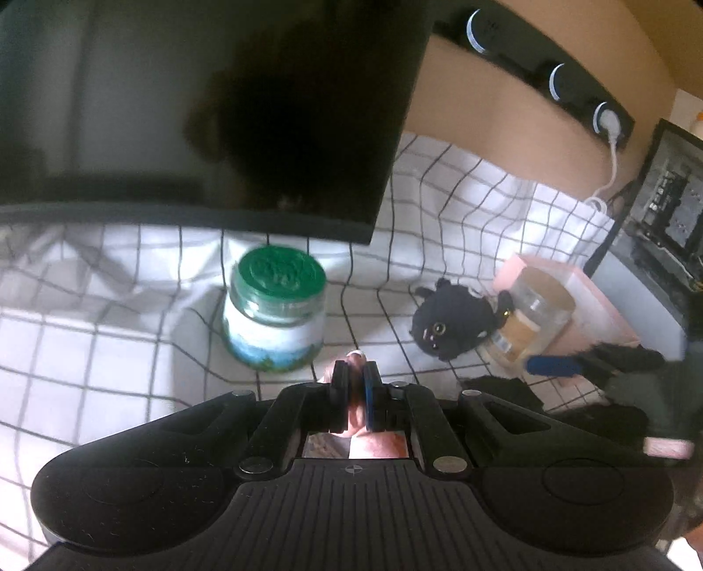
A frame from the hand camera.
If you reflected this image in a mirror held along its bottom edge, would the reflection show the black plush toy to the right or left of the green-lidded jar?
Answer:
Right.
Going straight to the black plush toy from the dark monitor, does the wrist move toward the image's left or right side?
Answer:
Right.
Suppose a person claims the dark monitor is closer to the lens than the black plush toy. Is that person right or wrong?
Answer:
Right.
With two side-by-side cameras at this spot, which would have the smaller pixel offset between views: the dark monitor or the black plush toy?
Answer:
The black plush toy.
